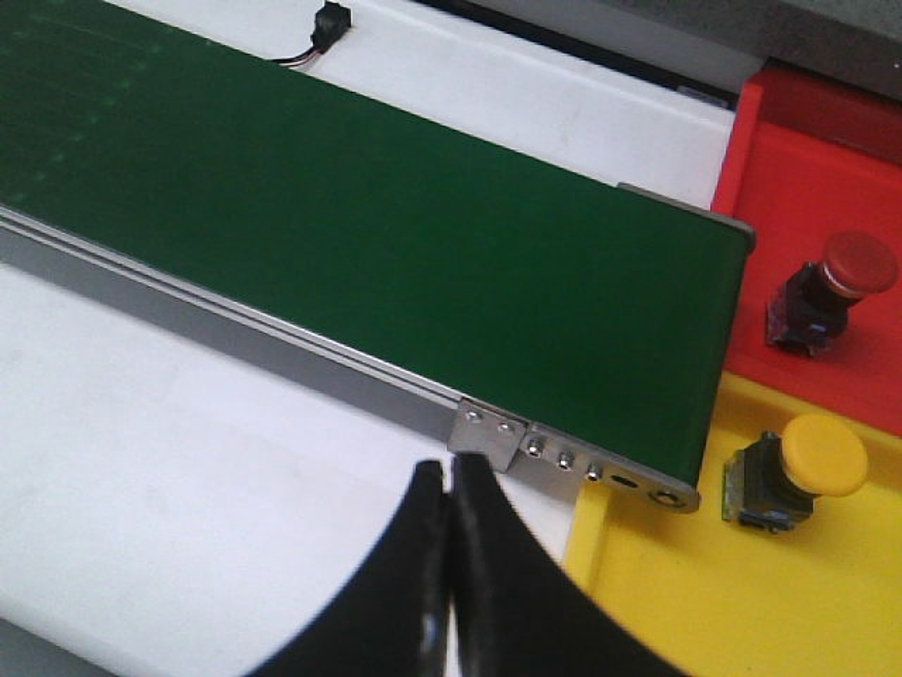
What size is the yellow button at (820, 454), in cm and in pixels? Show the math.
Real size: about 3.7 cm
Opposite edges: (782, 454), (866, 454)
Size in the image = 866 - 782 = 84 px
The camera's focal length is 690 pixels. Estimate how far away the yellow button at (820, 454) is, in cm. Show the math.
Distance from the camera = focal length * real size / size in the image = 690 * 3.7 / 84 = 30.4 cm
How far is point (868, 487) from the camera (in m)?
0.385
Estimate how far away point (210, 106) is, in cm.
38.8
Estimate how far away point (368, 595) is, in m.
0.075
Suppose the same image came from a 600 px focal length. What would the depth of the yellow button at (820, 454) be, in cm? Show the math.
Distance from the camera = focal length * real size / size in the image = 600 * 3.7 / 84 = 26.4 cm
